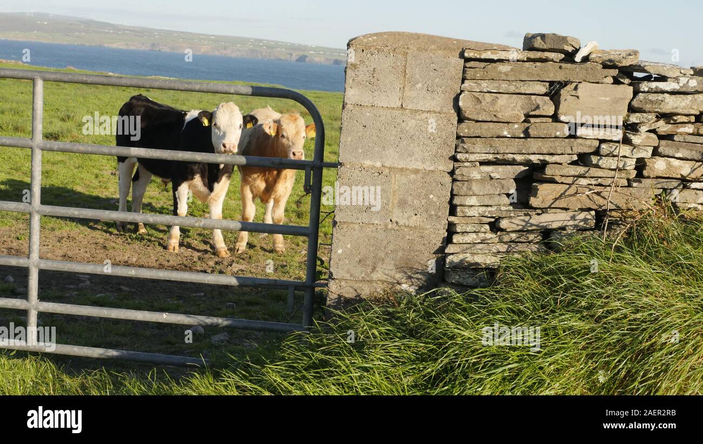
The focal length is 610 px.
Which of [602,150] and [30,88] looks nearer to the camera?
[602,150]

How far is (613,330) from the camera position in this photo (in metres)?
2.98

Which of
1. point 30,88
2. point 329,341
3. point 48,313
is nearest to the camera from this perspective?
point 329,341

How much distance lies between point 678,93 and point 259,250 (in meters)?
5.21

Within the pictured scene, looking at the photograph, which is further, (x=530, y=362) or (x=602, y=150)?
(x=602, y=150)

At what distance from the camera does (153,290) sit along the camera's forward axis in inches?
234

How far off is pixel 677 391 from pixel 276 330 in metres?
2.22

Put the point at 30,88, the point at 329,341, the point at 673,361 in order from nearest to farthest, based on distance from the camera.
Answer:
the point at 673,361
the point at 329,341
the point at 30,88

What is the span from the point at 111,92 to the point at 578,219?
21.6m

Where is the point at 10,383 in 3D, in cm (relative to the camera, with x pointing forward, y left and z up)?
(344, 194, -91)

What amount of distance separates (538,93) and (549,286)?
117cm

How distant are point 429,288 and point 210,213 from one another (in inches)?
191

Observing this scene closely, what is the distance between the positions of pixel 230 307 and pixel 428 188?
266 centimetres

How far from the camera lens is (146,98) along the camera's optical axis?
29.1 ft

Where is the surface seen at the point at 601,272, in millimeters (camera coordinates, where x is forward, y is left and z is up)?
(3301, -1360, -274)

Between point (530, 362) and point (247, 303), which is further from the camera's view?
point (247, 303)

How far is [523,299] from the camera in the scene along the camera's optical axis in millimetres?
3295

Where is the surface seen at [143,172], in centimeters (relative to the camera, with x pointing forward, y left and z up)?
(830, 286, 68)

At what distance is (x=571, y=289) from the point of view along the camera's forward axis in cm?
327

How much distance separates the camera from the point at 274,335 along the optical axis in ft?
15.0

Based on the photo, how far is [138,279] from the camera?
20.4 feet

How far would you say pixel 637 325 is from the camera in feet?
9.90

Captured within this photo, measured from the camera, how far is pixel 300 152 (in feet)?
23.7
